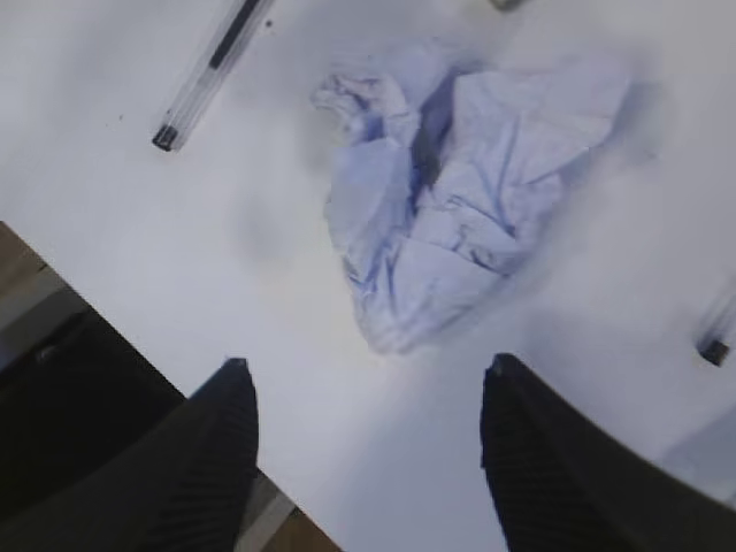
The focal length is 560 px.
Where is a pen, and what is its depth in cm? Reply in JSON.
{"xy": [188, 108], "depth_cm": 23.8}
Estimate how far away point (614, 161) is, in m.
0.22
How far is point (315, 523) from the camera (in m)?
0.26
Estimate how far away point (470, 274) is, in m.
0.19
